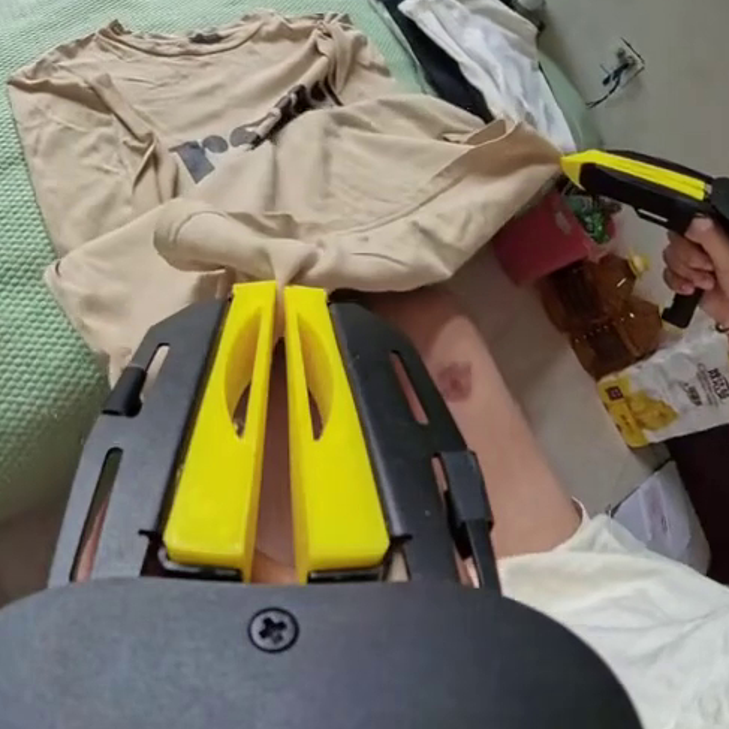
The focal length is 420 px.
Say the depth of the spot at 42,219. 26.7 centimetres.
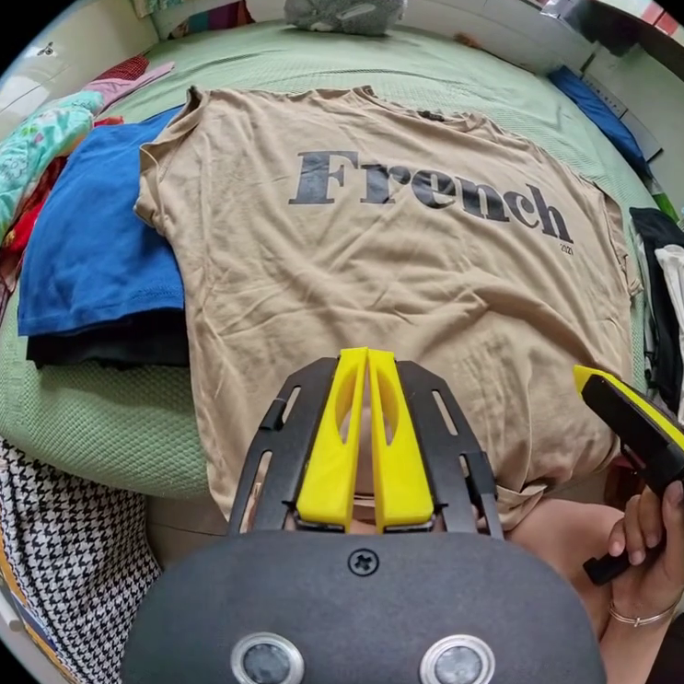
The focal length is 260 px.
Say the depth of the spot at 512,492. 20.0 centimetres.
